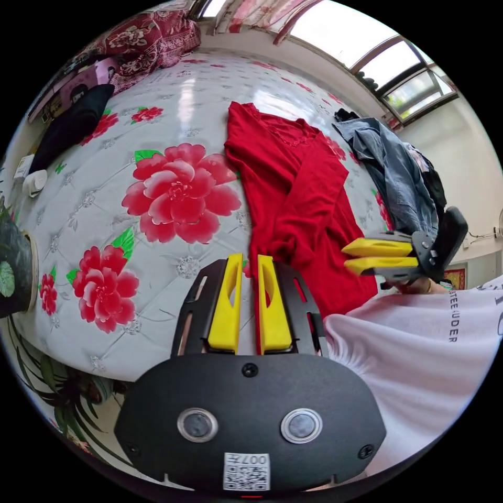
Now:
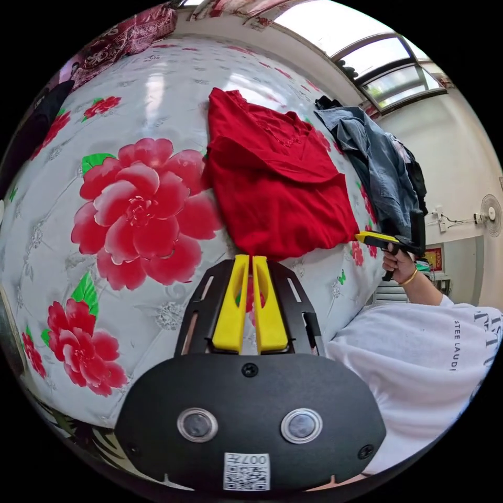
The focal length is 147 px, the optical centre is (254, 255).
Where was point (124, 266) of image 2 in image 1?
[160, 226]
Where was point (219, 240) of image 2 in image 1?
[233, 217]
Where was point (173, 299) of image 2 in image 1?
[192, 254]
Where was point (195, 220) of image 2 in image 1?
[218, 202]
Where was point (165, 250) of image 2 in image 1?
[193, 219]
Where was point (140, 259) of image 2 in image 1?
[173, 223]
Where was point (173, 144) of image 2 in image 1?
[206, 149]
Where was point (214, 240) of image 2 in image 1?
[229, 217]
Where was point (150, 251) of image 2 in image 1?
[181, 218]
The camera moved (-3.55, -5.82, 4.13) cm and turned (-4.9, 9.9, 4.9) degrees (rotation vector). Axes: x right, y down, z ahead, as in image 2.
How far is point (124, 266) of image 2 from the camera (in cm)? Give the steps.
Match in image 1: (160, 226)
Lens distortion: too large to triangulate
Depth ≈ 12.4 cm
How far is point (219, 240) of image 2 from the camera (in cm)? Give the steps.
Match in image 1: (233, 217)
Lens distortion: small
Corrected for the turn = (233, 217) rotated by (4.9, -9.9, -4.9) degrees = (201, 204)
Disparity in y = 204 - 240 = -36 px
Pixels from centre = 204 - 255 = -51 px
Depth = (focal length * move down - pixels from centre * move ahead) / disparity = (147 * (-5.82) - (-51) * 4.13) / (-36) = (-855.54 - (-210.63)) / (-36) = -644.91 / (-36) = 17.9 cm
